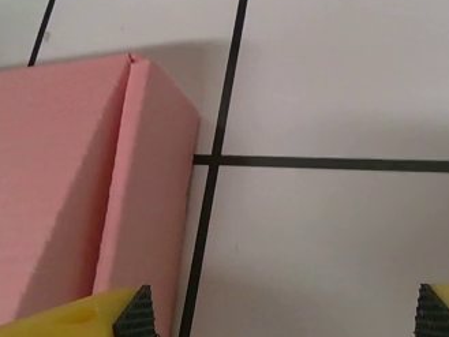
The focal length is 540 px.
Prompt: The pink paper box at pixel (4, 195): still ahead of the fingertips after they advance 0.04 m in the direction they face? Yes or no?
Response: Yes

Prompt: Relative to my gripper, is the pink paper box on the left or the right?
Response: Looks like left.

